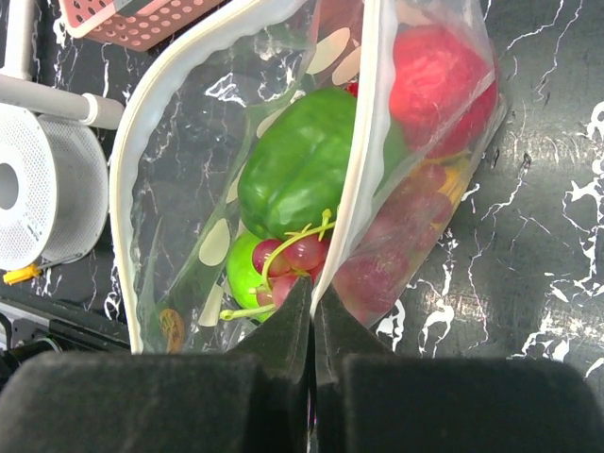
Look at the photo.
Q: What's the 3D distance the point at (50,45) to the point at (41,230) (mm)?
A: 254 mm
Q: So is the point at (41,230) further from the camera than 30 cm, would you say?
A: Yes
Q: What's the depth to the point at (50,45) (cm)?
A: 54.1 cm
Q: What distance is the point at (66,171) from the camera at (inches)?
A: 18.4 in
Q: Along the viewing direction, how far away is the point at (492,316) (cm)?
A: 31.4 cm
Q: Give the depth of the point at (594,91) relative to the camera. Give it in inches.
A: 10.9 in
